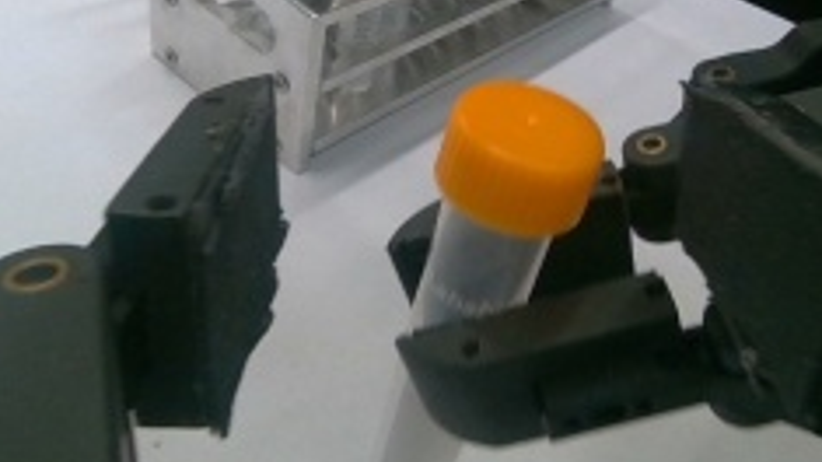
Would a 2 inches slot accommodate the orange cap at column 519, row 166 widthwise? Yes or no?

Yes.

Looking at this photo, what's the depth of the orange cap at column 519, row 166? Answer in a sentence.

Relative to the camera, the orange cap at column 519, row 166 sits at a depth of 4 inches.

